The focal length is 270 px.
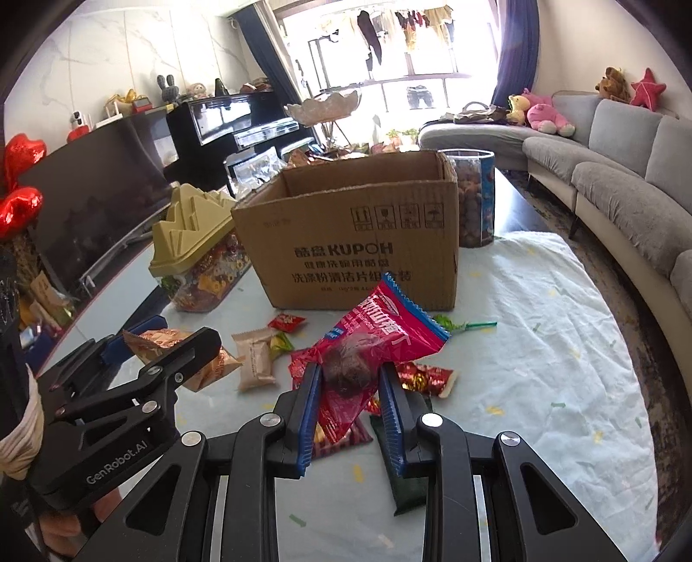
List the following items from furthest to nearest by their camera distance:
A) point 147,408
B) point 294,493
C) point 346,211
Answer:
point 346,211, point 294,493, point 147,408

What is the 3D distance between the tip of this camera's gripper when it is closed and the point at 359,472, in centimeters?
10.8

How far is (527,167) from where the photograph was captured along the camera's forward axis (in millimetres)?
1364

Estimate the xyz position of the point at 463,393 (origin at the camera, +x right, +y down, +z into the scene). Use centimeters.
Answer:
(10.0, 8.3, 20.8)

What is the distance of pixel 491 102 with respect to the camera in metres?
1.755

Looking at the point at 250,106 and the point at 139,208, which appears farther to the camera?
the point at 250,106

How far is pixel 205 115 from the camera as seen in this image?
1353 mm

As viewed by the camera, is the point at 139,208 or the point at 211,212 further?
the point at 139,208

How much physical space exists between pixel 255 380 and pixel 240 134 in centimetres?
172.4

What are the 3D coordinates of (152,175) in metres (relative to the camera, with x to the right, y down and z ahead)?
(-1.324, -0.824, 1.285)

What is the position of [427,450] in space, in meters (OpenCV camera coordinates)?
(0.022, 0.043, 0.065)

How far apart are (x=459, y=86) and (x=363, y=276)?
13.871 feet

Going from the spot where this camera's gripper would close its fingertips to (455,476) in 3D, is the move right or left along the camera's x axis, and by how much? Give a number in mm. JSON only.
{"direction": "right", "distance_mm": 24}

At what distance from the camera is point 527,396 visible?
18.5 cm

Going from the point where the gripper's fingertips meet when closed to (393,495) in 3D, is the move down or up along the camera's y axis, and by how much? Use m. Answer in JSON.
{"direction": "down", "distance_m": 0.105}

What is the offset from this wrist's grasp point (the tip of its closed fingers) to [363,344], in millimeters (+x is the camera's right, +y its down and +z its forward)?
(5, -16, -15)

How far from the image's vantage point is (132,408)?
70 millimetres

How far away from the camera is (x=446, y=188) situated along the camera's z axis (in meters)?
0.193

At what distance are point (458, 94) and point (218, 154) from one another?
3.507 m

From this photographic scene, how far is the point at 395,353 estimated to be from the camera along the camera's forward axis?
11.1cm

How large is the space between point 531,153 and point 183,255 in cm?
179.4

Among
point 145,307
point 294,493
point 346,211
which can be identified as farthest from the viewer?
point 145,307

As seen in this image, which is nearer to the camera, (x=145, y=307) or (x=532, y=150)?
(x=145, y=307)

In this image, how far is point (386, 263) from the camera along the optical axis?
25.8cm

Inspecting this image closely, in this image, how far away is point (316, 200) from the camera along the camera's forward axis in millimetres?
226

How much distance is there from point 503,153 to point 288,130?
5.708 feet

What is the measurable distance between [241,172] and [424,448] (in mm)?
617
